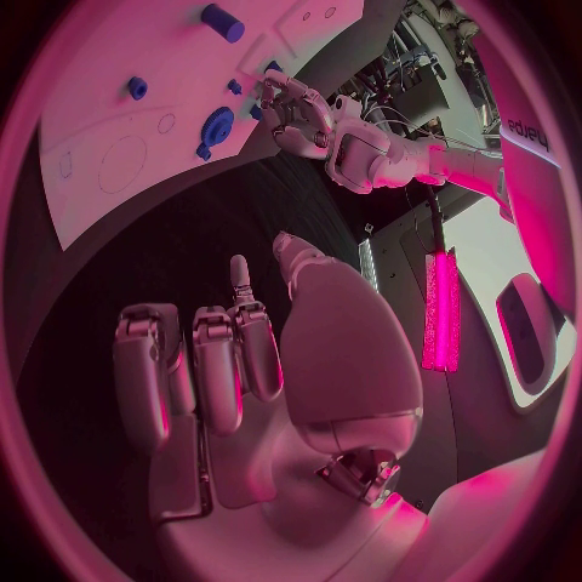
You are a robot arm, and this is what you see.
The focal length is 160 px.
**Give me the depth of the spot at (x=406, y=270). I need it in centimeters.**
approximately 167.7 cm

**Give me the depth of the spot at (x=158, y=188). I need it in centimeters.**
approximately 21.6 cm

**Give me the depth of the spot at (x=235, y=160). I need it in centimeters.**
approximately 41.0 cm

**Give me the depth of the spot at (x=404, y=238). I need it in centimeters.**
approximately 189.8 cm

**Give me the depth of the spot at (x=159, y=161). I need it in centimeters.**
approximately 16.1 cm

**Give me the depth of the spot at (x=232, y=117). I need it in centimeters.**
approximately 20.0 cm

